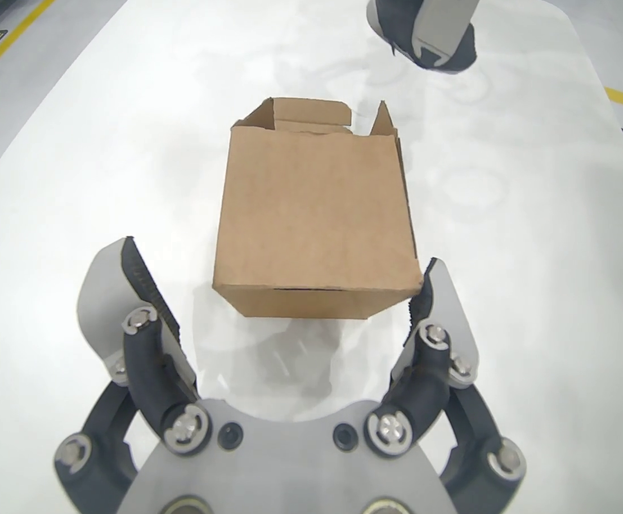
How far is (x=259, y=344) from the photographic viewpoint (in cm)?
17.1

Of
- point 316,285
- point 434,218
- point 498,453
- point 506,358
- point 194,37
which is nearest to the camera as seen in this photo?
point 498,453

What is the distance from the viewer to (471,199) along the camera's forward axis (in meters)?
0.229

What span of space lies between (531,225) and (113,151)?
0.356 metres

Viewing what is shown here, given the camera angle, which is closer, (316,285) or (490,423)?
(490,423)

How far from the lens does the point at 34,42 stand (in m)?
1.130

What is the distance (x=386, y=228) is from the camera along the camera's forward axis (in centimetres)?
11.2

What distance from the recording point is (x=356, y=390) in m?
0.168

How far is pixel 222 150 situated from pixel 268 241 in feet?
0.504

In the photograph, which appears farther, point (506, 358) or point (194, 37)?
point (194, 37)

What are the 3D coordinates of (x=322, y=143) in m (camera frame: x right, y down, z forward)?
(0.006, -0.055, 0.129)

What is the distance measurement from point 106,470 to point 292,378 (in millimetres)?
116

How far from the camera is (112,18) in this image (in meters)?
0.267

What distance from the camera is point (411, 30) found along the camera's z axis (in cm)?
12.0

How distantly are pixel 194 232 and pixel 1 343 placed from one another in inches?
5.73

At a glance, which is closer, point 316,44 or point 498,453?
point 498,453

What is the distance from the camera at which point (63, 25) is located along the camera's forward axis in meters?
1.184

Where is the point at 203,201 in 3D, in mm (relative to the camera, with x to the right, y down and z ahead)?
(-84, -43, 202)

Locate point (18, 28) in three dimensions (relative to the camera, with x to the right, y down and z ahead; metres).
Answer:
(-1.646, -1.290, 1.171)

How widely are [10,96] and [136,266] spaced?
1.759m

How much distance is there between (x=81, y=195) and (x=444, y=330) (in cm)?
25.6

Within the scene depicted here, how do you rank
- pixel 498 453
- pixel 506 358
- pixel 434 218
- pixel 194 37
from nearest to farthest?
1. pixel 498 453
2. pixel 506 358
3. pixel 434 218
4. pixel 194 37

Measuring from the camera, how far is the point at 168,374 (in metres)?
0.070
